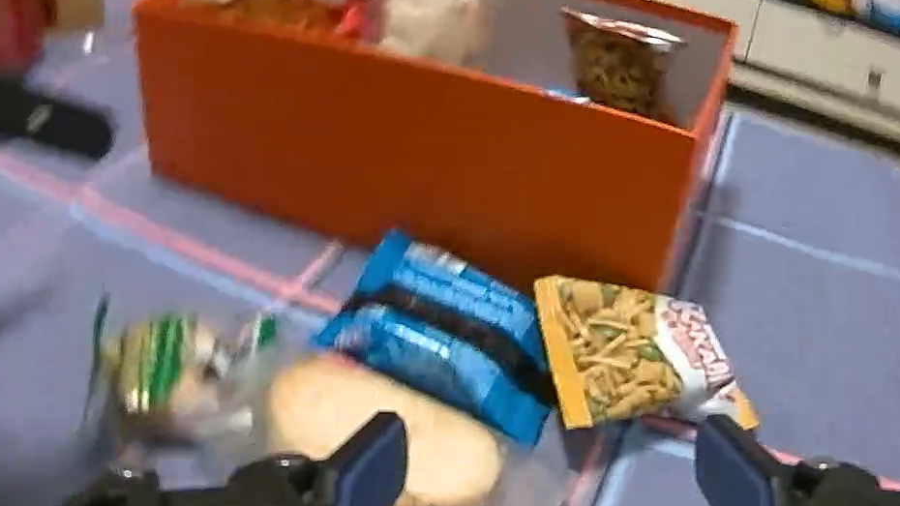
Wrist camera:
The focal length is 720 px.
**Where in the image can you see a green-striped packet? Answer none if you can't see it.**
(167, 365)

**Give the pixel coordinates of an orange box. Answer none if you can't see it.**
(419, 152)

